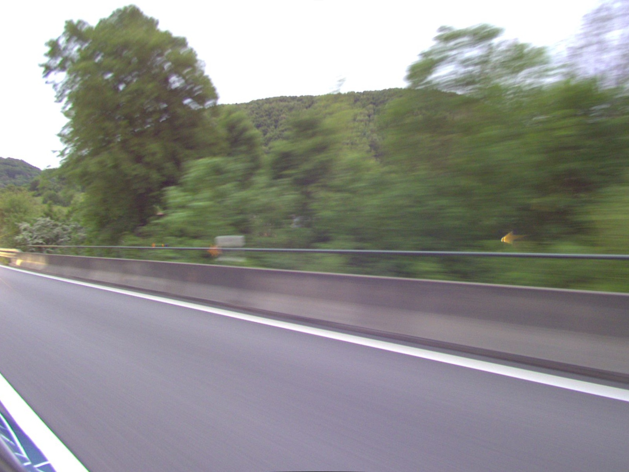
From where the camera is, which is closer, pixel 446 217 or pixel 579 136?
pixel 446 217

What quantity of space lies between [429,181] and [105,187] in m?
19.3

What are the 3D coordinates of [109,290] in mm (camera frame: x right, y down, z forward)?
(-5989, 1555, 11561)

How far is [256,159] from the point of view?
32.1 m

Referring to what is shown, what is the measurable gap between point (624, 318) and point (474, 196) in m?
17.6

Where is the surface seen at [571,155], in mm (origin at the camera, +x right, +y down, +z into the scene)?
(13662, -4134, 20588)

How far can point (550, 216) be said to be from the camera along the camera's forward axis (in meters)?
23.2

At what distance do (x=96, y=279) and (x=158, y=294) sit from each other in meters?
4.65

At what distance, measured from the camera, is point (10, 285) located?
1351 cm

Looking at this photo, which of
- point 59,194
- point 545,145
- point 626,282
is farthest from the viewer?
point 59,194

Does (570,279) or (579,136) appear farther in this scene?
(579,136)

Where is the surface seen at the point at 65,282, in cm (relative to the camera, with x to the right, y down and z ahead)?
(-895, 162, 1430)

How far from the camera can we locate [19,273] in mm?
19056

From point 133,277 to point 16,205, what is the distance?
46337 mm

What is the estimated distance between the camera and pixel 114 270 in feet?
42.7

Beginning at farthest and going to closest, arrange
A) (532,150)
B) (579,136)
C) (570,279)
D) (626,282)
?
(579,136)
(532,150)
(570,279)
(626,282)

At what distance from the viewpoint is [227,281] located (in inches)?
342

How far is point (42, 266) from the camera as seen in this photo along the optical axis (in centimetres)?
1954

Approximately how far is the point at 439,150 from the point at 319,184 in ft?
21.1

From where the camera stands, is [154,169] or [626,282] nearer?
[626,282]

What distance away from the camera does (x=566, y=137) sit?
20.3 m

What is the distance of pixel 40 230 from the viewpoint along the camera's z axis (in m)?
43.2

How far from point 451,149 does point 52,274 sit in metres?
18.1
